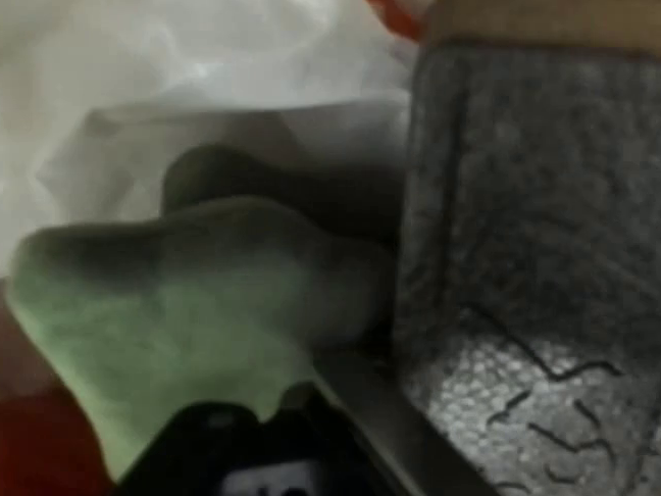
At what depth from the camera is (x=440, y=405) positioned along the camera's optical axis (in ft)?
0.407

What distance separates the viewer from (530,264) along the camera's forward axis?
0.106m

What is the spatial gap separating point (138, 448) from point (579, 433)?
0.256 ft

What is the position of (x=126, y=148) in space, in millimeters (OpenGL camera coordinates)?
(-39, 19, -146)

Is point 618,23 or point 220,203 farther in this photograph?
point 220,203

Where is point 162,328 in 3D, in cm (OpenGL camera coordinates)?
(-2.8, -1.3, -12.7)

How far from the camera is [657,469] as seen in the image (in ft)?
0.408

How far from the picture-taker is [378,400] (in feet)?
0.367

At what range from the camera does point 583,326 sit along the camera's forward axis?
0.111 metres

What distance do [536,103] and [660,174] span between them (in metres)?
0.019

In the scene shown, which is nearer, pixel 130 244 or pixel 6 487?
pixel 130 244

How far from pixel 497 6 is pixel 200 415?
0.073 m

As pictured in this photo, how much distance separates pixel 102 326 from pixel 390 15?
7.3 cm

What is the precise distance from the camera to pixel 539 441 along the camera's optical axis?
12.5 centimetres

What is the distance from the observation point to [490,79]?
0.092m

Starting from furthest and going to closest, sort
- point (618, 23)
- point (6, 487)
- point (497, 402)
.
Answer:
1. point (6, 487)
2. point (497, 402)
3. point (618, 23)

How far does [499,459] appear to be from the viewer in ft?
0.422

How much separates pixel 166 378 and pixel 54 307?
2.2cm

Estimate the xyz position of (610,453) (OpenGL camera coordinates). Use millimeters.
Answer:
(47, -35, -124)

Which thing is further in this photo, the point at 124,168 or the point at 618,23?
the point at 124,168

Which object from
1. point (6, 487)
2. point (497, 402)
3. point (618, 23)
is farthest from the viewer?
point (6, 487)

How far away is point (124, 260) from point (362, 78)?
50 millimetres

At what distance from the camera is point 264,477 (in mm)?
110
